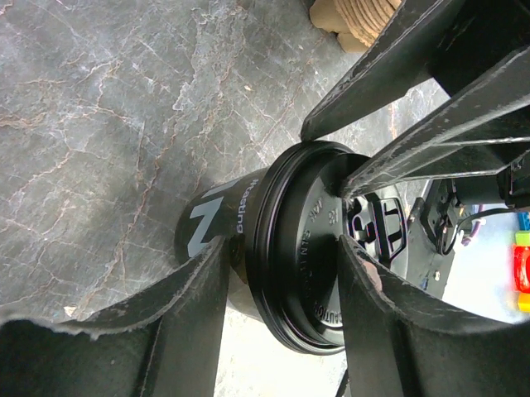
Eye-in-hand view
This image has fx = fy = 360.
fingertip distance (the lid located at (x=302, y=207)): 0.027 meters.
